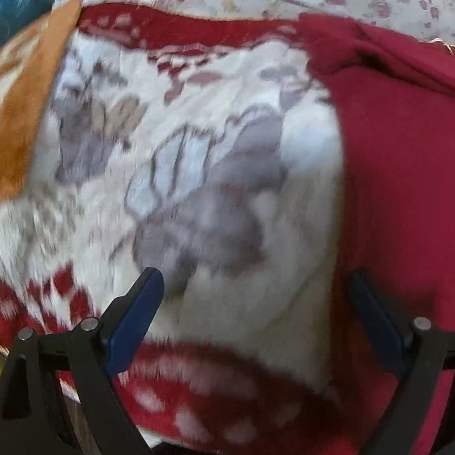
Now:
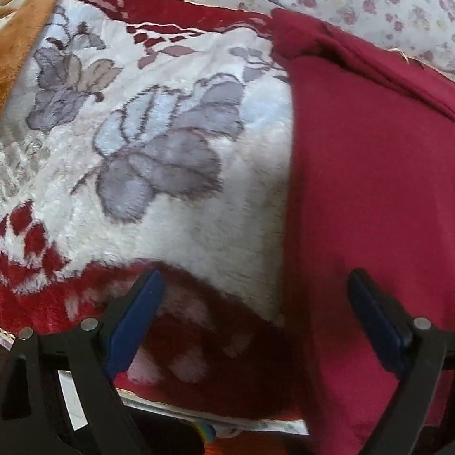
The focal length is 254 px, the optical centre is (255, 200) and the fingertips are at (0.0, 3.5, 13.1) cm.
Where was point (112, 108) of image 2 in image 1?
[141, 158]
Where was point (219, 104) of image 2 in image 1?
[256, 147]
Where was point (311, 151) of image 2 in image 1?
[363, 188]
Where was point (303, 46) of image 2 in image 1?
[340, 59]
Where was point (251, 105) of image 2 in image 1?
[293, 141]
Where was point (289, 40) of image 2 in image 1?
[324, 51]
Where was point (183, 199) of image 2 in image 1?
[226, 272]
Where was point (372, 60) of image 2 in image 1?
[417, 62]
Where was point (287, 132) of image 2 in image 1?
[337, 170]
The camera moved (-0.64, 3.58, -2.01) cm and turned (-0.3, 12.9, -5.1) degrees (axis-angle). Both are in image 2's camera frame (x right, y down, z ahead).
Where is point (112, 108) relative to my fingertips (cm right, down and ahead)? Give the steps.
Same point in image 1: (141, 158)
Lens distortion: too large to triangulate
Depth ≈ 19.0 cm
Right of the camera ≈ -12.8 cm
Down from the camera ≈ -8.2 cm
Offset = (right, down, depth) − fingertips = (-12.8, -8.2, 19.0) − (0.0, 3.5, 13.1) = (-12.8, -11.7, 5.9) cm
Would closing now pinch that exact spot? no
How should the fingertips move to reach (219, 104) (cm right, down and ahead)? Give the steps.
Same point in image 1: (256, 147)
Lens distortion: too large to triangulate
Depth ≈ 17.8 cm
Right of the camera ≈ -2.6 cm
Down from the camera ≈ -7.1 cm
Offset = (right, down, depth) − fingertips = (-2.6, -7.1, 17.8) − (0.0, 3.5, 13.1) = (-2.6, -10.6, 4.7) cm
Would closing now pinch that exact spot? no
